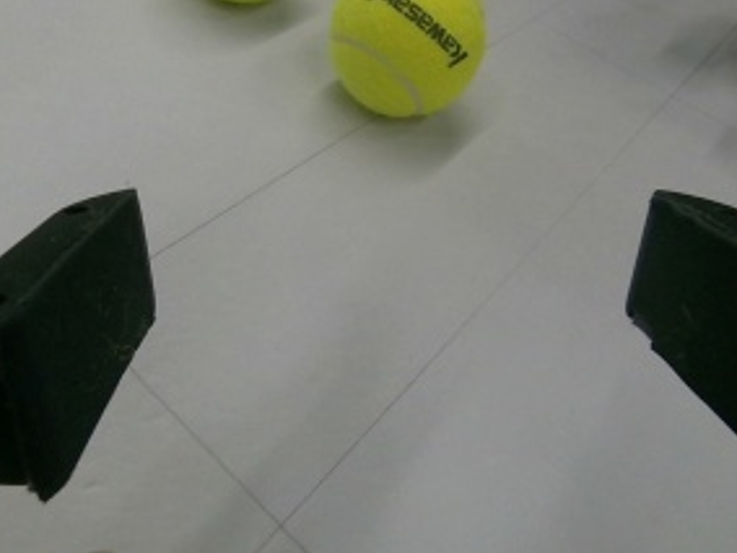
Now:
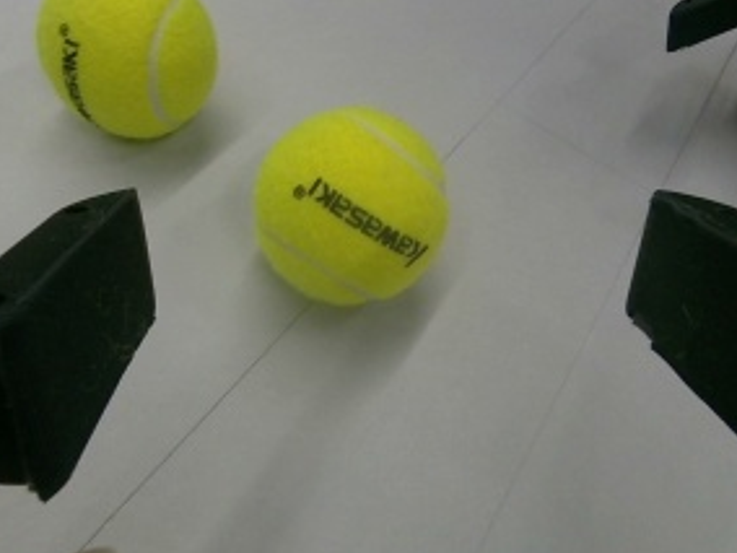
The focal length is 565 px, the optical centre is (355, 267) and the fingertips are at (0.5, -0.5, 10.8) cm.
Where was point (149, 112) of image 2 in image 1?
out of view
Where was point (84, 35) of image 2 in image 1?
out of view
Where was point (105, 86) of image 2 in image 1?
out of view
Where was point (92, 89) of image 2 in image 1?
out of view
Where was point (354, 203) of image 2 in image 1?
[412, 1]
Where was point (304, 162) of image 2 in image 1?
out of view
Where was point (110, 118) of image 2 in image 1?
out of view
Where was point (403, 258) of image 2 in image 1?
[447, 56]
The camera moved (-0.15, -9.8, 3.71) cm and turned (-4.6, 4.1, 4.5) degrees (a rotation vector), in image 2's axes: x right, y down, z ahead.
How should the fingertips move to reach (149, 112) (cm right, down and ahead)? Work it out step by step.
In image 1: out of view, so can't triangulate
Depth ≈ 21.1 cm
Right of the camera = (x - centre x) × depth / focal length = (149 - 355) × 21.1 / 565 = -7.7 cm
Down from the camera = (y - centre y) × depth / focal length = (112 - 267) × 21.1 / 565 = -5.8 cm
Offset = (right, down, depth) - fingertips = (-7.7, -5.8, 21.1) - (0.5, -0.5, 10.8) = (-8.2, -5.3, 10.3) cm
Between the fingers? no
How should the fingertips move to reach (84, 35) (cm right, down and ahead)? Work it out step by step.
In image 1: out of view, so can't triangulate
Depth ≈ 19.2 cm
Right of the camera = (x - centre x) × depth / focal length = (84 - 355) × 19.2 / 565 = -9.2 cm
Down from the camera = (y - centre y) × depth / focal length = (35 - 267) × 19.2 / 565 = -7.9 cm
Offset = (right, down, depth) - fingertips = (-9.2, -7.9, 19.2) - (0.5, -0.5, 10.8) = (-9.7, -7.4, 8.4) cm
Between the fingers? no
